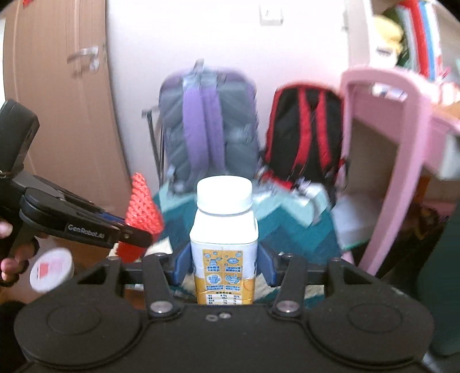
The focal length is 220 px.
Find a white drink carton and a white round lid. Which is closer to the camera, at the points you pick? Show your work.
White drink carton: pixel (223, 244), depth: about 11.2 cm
White round lid: pixel (50, 268), depth: about 67.1 cm
Compare the depths: 11.2 < 67.1
Answer: white drink carton
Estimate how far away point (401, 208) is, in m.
0.308
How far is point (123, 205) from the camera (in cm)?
99.2
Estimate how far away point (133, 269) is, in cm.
8.6
